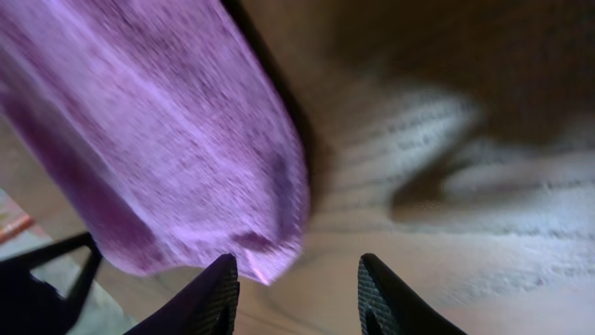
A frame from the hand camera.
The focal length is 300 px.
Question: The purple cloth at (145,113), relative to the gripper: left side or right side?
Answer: Left.

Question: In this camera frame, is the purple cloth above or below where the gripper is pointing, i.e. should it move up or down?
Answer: Up.

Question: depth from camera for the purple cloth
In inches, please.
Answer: 5.4 inches.

